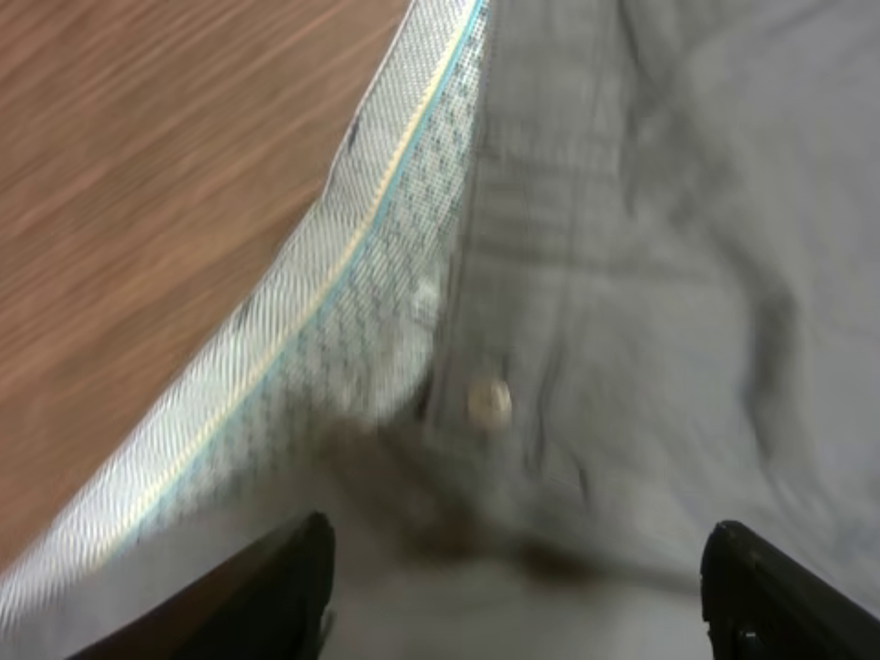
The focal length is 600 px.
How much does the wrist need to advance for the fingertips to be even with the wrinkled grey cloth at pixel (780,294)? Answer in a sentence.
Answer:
Ignoring sideways offset, the wrinkled grey cloth at pixel (780,294) is ahead of the fingertips along the tool axis by 0.127 m.
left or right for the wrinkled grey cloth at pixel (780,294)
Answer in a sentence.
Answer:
The side of the gripper that the wrinkled grey cloth at pixel (780,294) is on is the right.
